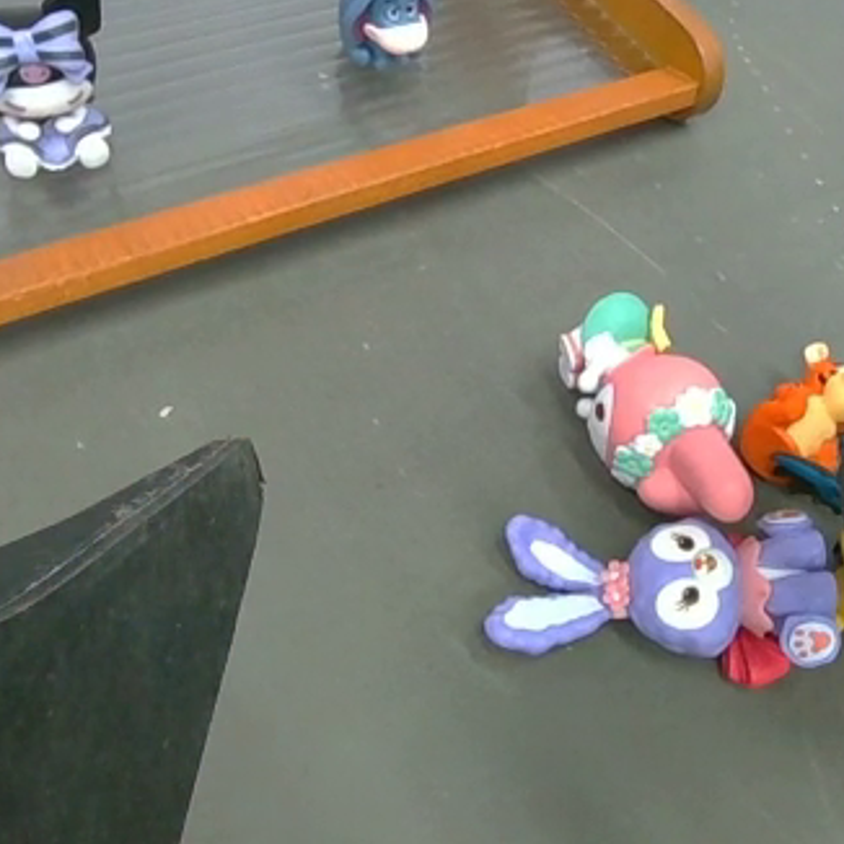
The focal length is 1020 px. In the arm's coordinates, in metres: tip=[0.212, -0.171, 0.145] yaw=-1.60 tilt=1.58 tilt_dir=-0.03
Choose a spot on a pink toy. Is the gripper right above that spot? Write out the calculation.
Pink toy: at (661, 415)
Where the gripper would land: (447, 756)
Offset right in the image ~ 0.048 m
Offset up in the image ~ 0.079 m
Image right, in the arm's axes = (cos(yaw), sin(yaw)) = (cos(-1.60), sin(-1.60)) = (-0.029, -1.000)
Image up, in the arm's axes = (-sin(yaw), cos(yaw)) = (1.000, -0.029)
Move = offset right * image right + offset up * image up = 0.048 * (-0.029, -1.000) + 0.079 * (1.000, -0.029) = (0.078, -0.050) m
Target = tip + move = (0.212, -0.171) + (0.078, -0.050) = (0.290, -0.221) m
Distance to move = sqrt(0.078**2 + (-0.050)**2) = 0.093 m
Lined up (within 0.02 m)? 0.093 >= 0.02, so no
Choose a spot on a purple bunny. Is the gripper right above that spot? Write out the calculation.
Purple bunny: at (741, 601)
Where the gripper would land: (447, 756)
Offset right in the image ~ 0.072 m
Offset up in the image ~ 0.036 m
Image right, in the arm's axes = (cos(yaw), sin(yaw)) = (cos(-1.60), sin(-1.60)) = (-0.029, -1.000)
Image up, in the arm's axes = (-sin(yaw), cos(yaw)) = (1.000, -0.029)
Move = offset right * image right + offset up * image up = 0.072 * (-0.029, -1.000) + 0.036 * (1.000, -0.029) = (0.034, -0.073) m
Target = tip + move = (0.212, -0.171) + (0.034, -0.073) = (0.246, -0.244) m
Distance to move = sqrt(0.034**2 + (-0.073)**2) = 0.081 m
Lined up (within 0.02 m)? 0.081 >= 0.02, so no
